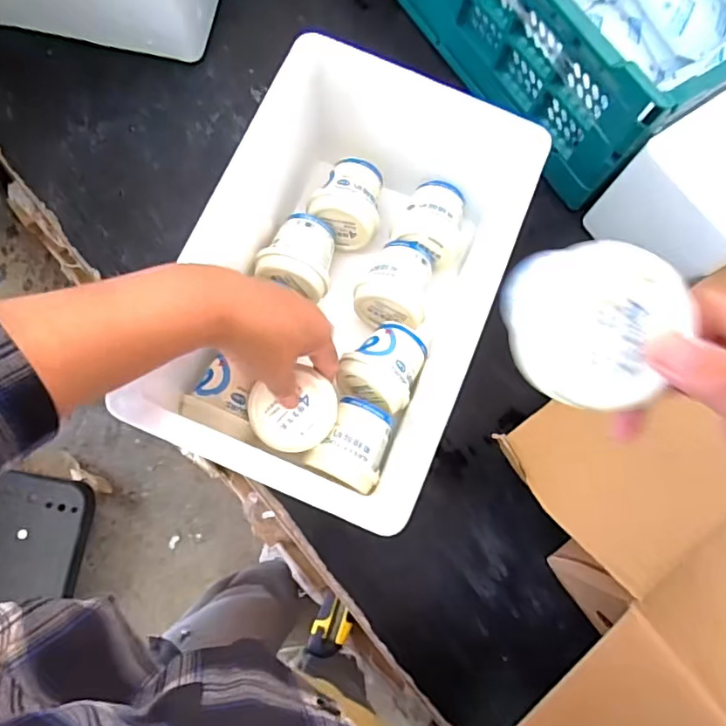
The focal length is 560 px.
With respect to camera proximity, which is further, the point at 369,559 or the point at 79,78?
the point at 79,78

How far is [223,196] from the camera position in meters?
0.430

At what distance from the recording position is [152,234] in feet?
1.887

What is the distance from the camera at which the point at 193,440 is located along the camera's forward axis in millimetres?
393

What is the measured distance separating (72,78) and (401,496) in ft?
1.856

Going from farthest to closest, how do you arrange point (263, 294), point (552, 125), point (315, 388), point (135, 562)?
point (135, 562), point (552, 125), point (315, 388), point (263, 294)

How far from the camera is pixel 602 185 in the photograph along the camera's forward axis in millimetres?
556

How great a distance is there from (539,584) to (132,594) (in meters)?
1.019

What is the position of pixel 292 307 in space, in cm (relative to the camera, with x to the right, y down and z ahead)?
(-4.7, -3.7, 37.1)

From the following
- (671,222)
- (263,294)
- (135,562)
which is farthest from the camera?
(135,562)

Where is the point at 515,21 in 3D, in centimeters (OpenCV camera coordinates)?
(14.5, -32.5, 53.2)

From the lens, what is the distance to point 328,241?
1.718 feet

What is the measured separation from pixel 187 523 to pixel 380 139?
3.353 feet

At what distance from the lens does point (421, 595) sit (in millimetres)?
519

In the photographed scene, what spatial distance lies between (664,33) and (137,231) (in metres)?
0.603

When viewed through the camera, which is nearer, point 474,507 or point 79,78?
point 474,507

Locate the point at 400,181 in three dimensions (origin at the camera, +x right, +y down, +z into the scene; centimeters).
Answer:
(3.7, -18.2, 55.9)

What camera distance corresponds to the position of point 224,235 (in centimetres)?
45.2

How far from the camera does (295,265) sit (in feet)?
1.648

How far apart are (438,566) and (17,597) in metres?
0.886

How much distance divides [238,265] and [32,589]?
888mm

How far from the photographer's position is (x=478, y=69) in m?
0.601

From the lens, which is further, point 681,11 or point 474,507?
point 681,11
